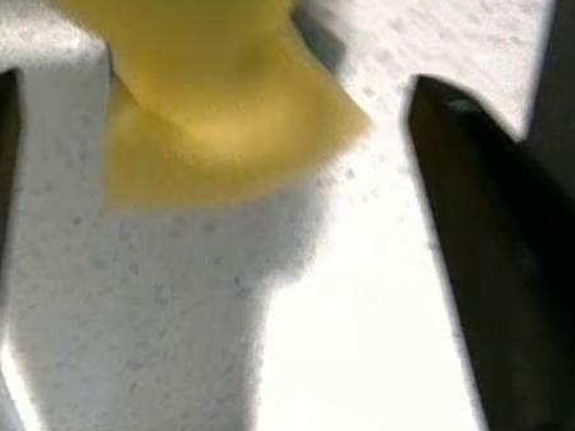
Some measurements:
| range to point (233, 112) (millimetres) | 186 |
| point (158, 67) ↔ point (243, 5) distance (millimetres) | 23 |
| point (162, 224) ↔ point (306, 422) distance (millimetres) | 116 |
| 3D distance between point (160, 28) and point (431, 7) (millimetres) | 64 |
| farther from lens, point (431, 7) or point (162, 224) | point (162, 224) |
| viewer distance to point (306, 422) (millimetres) | 316 |
